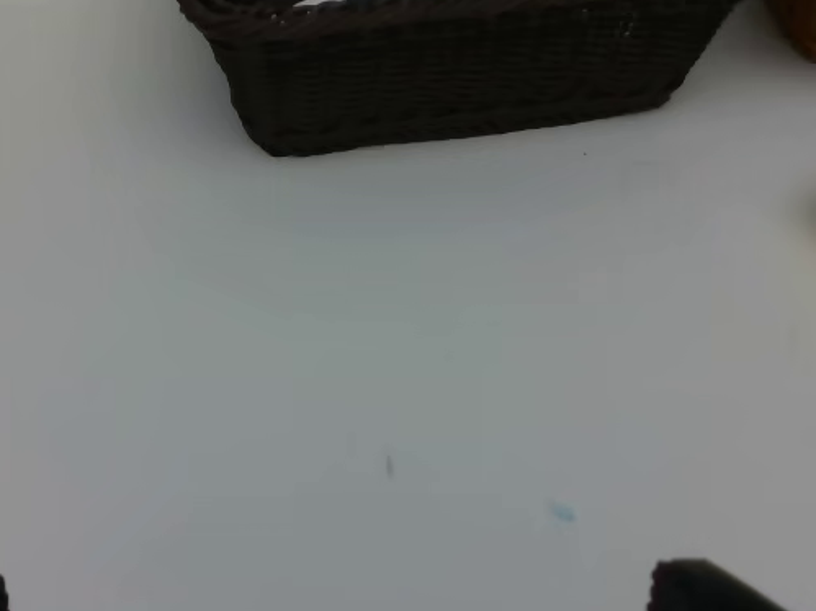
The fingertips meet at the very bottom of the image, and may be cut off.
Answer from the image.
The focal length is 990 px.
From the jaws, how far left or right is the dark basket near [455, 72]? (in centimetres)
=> That's 6.9 cm right.
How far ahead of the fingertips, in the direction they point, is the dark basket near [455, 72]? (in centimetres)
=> 36.8 cm in the pointing direction.
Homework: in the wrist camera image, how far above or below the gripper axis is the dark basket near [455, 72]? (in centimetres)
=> Go 1.7 cm up.
